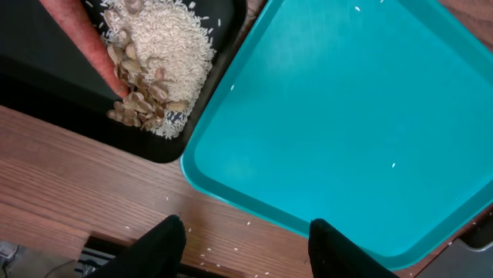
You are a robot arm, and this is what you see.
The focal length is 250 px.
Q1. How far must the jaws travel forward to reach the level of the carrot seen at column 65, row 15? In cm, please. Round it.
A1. Approx. 16 cm

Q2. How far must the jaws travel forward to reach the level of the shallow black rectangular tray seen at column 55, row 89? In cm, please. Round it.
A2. Approx. 18 cm

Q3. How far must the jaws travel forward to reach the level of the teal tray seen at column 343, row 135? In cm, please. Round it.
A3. Approx. 20 cm

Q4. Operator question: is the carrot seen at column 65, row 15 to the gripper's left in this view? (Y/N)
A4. Y

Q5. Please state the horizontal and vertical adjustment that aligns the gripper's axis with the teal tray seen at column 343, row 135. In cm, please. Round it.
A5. Right: 12 cm / down: 6 cm

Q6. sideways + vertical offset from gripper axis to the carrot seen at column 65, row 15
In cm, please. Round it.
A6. Left: 15 cm / up: 7 cm

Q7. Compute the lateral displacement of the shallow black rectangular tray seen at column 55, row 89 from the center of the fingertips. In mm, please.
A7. Left: 200 mm

